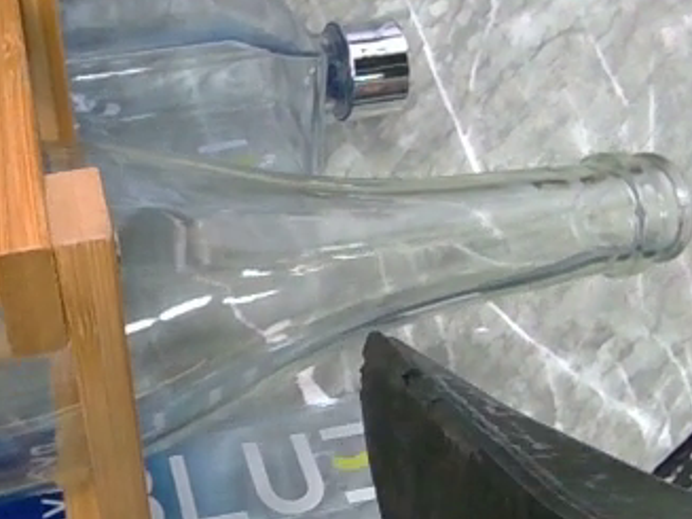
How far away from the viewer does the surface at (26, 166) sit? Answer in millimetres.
135

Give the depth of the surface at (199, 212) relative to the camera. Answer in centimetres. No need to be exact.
21

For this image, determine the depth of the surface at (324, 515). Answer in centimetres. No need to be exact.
27

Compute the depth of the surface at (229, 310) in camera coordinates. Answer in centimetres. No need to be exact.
22

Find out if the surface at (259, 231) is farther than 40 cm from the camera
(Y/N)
N

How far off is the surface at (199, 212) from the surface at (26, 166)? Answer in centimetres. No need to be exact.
8

